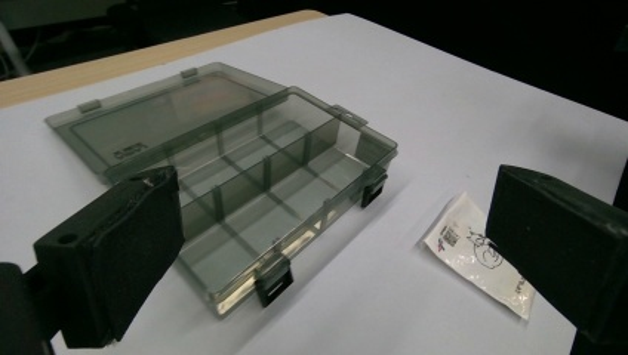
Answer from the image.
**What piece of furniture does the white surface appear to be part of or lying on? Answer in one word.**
Table

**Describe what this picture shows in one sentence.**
Two black gripper fingers reach over a white surface holding an open, see-through grey plastic box with compartments and a small white packet with printing on it.

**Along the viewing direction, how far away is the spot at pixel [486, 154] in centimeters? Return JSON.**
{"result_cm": 35.7}

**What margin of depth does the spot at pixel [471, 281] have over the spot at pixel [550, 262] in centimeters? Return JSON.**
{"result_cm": 16.8}

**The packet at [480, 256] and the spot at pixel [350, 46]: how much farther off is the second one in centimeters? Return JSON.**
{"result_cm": 26.1}

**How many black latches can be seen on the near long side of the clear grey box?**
Two latches

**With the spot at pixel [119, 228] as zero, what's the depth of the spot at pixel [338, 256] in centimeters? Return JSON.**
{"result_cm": 18.2}

